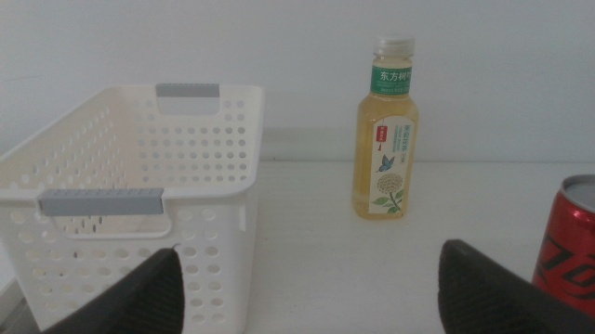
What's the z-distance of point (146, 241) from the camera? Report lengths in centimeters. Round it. 26
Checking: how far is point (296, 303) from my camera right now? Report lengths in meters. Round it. 0.38
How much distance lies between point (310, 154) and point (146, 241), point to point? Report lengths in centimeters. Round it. 42
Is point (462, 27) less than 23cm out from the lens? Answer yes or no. No
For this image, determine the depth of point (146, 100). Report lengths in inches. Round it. 19
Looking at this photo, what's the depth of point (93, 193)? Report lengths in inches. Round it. 10
